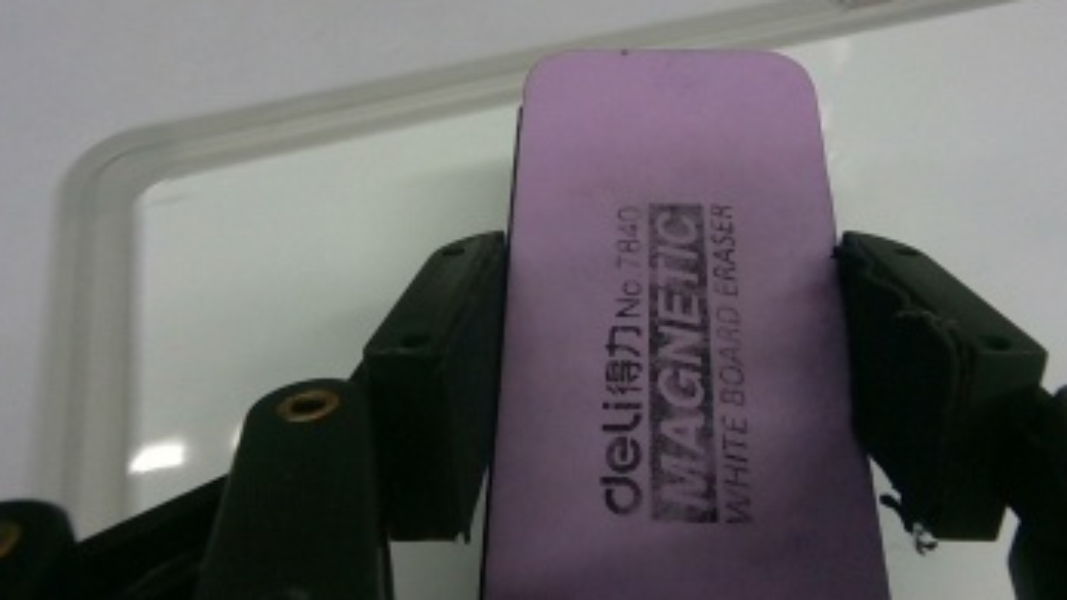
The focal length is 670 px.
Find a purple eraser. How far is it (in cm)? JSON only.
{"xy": [684, 518], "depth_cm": 7.7}
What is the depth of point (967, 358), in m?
0.07
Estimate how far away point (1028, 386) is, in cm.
6.6
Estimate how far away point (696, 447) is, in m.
0.08
